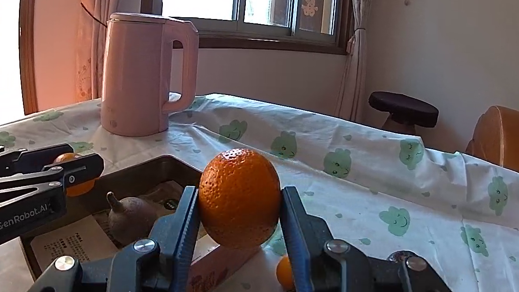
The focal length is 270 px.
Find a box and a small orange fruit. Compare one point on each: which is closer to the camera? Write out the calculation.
Box: pixel (213, 264), depth ≈ 18.3 cm
Small orange fruit: pixel (240, 191), depth ≈ 10.5 cm
Compare the depths: 10.5 < 18.3
Closer to the camera: small orange fruit
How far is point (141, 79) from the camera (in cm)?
44.4
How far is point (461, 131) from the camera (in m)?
1.732
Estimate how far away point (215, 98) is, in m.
0.539
